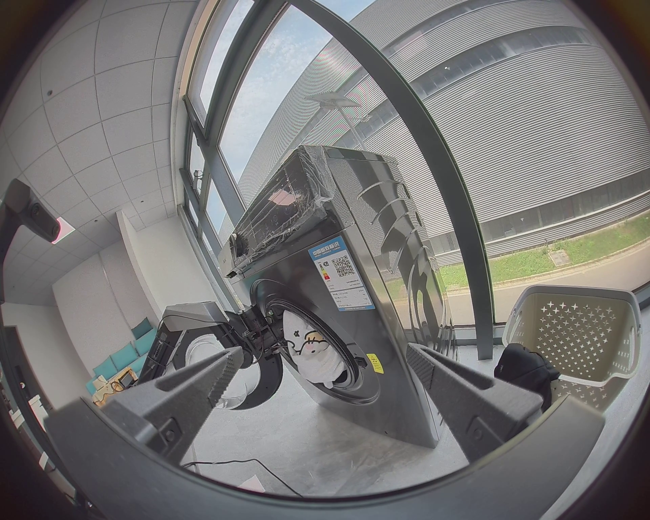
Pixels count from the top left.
Estimate the camera's range to the surface at (387, 365). I need it in meters.
0.265m
Which is at a greater distance from the camera, the surface at (231, 189) or the surface at (475, 246)?
the surface at (231, 189)
Would the surface at (292, 254) be more than 0.6m from the camera in this shot? (Y/N)
N
Find the distance between the surface at (331, 301) and the camera. I need it in meters.
0.279m
Give me the range from the camera to the surface at (181, 244). I need it in meters.
3.472m
what depth is the surface at (187, 180) at
I need it in meters.
2.491m
